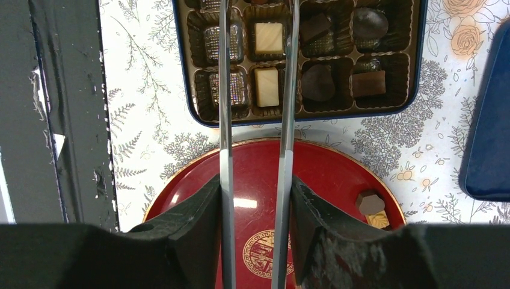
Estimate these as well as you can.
Measuring x from the photo's centre, increasing to the right, is the red plate near (334, 174)'s horizontal error positive or negative?
(A) positive (B) negative
A
If the camera turned away from the red plate near (334, 174) by mistake, from which edge of the view would the red plate near (334, 174) leave, left or right?
(A) right (B) left
A
